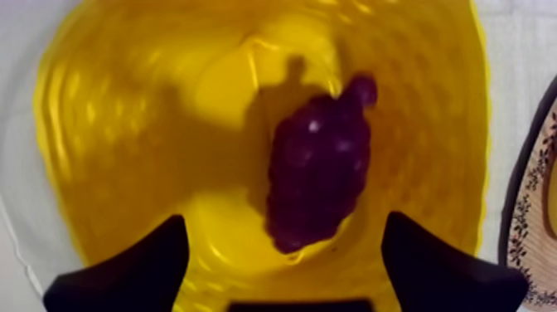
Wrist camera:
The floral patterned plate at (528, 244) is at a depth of 239 mm.
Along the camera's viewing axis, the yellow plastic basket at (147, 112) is 194 mm out.
